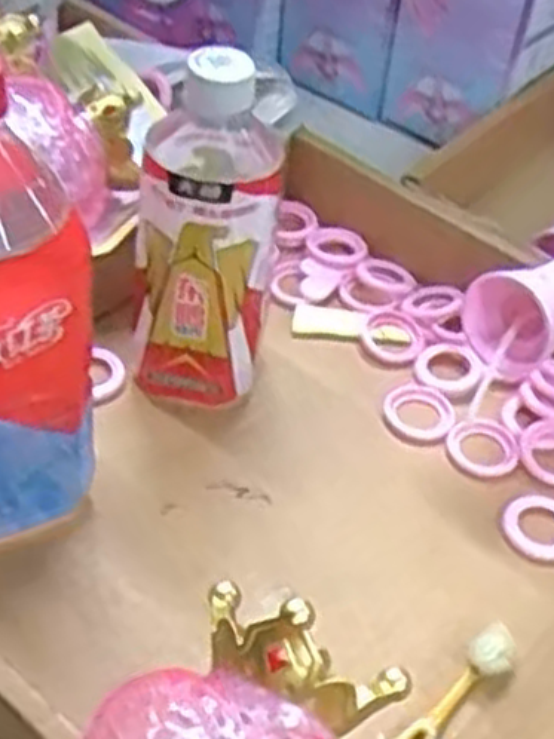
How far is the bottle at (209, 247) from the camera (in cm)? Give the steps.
Opposite edges: (225, 46), (193, 406)
Physical span ≈ 17.9 cm
Apparent span = √((225 - 193)² + (406 - 46)²) = 361 px
Focal length ≈ 1090 px
Distance = focal length × physical span / apparent span = 1090 × 17.9 / 361 = 54.0 cm
